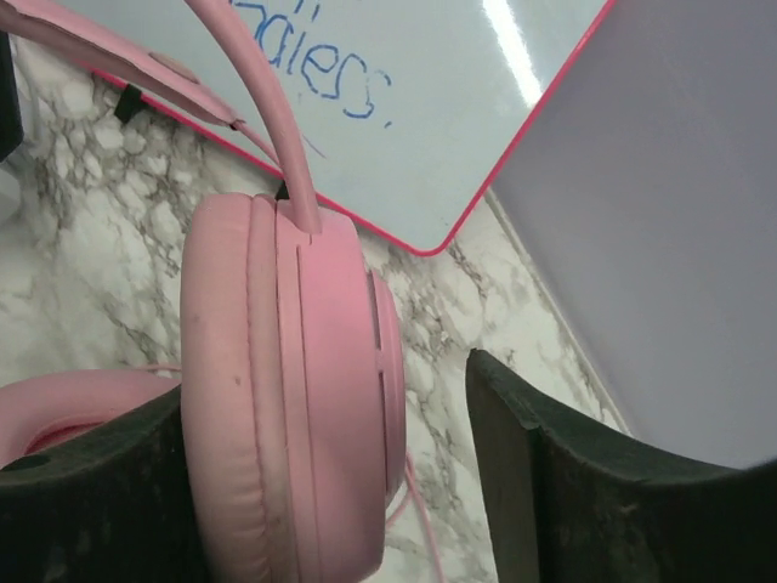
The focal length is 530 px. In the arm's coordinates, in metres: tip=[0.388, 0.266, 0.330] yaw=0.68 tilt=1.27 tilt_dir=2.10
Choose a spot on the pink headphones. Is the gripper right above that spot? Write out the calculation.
Pink headphones: pixel (291, 407)
Going straight down, the gripper lands at: (207, 448)
Offset right in the picture ≈ -0.031 m (as if seen from straight overhead; perspective puts the point's pixel right of the landing spot)
Offset up in the picture ≈ -0.021 m (as if seen from straight overhead; perspective puts the point's pixel above the landing spot)
Picture right, in the arm's axes = (cos(yaw), sin(yaw)) = (cos(0.68), sin(0.68)) = (0.778, 0.629)
Picture up, in the arm's axes = (-sin(yaw), cos(yaw)) = (-0.629, 0.778)
Move = offset right · picture right + offset up · picture up = -0.031 · (0.778, 0.629) + (-0.021) · (-0.629, 0.778) = (-0.011, -0.036) m
Target = tip + move = (0.388, 0.266) + (-0.011, -0.036) = (0.377, 0.230) m
Distance to move = √((-0.011)² + (-0.036)²) = 0.038 m
Lined up (within 0.02 m)? 0.038 ≥ 0.02, so no
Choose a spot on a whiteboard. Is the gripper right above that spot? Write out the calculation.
Whiteboard: pixel (417, 79)
Going straight down, the gripper lands at: (207, 448)
Offset right in the picture ≈ 0.123 m
Offset up in the picture ≈ 0.295 m
Picture right, in the arm's axes = (cos(yaw), sin(yaw)) = (cos(0.68), sin(0.68)) = (0.778, 0.629)
Picture up, in the arm's axes = (-sin(yaw), cos(yaw)) = (-0.629, 0.778)
Move = offset right · picture right + offset up · picture up = 0.123 · (0.778, 0.629) + 0.295 · (-0.629, 0.778) = (-0.090, 0.307) m
Target = tip + move = (0.388, 0.266) + (-0.090, 0.307) = (0.298, 0.573) m
Distance to move = √((-0.090)² + 0.307²) = 0.320 m
Lined up (within 0.02 m)? 0.320 ≥ 0.02, so no
